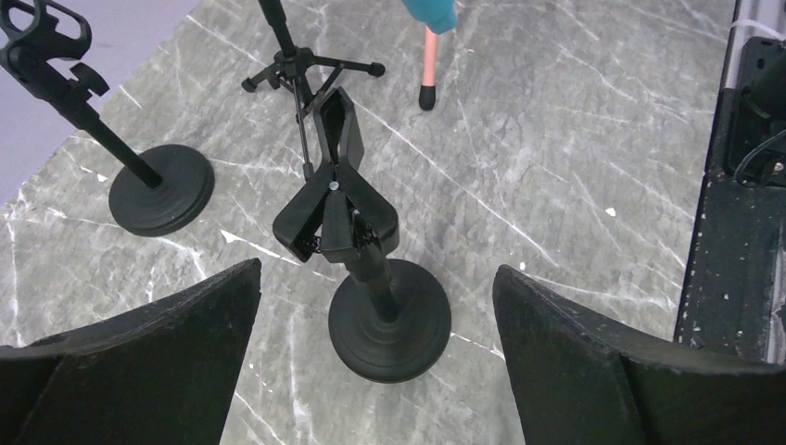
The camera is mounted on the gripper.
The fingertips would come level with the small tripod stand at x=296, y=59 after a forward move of 30.3 cm.
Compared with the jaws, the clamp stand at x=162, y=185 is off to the left.
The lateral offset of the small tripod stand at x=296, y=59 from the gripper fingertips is 9.4 cm to the left.
